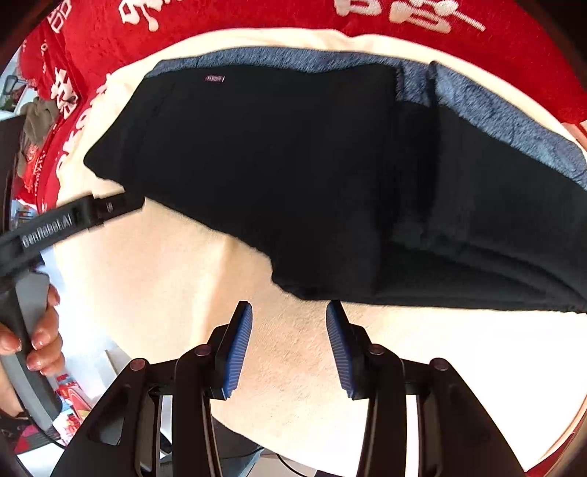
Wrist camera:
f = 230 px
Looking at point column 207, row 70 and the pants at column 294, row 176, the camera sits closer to the pants at column 294, row 176.
